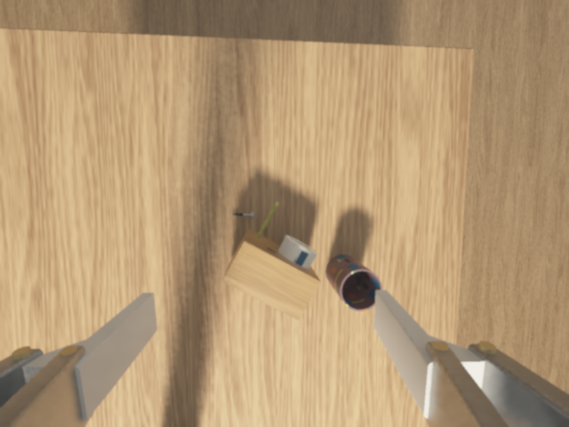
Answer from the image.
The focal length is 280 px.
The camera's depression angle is 83 deg.
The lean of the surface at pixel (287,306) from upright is 90 deg.
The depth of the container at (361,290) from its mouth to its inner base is 6.9 cm.
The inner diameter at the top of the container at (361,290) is 4.7 cm.
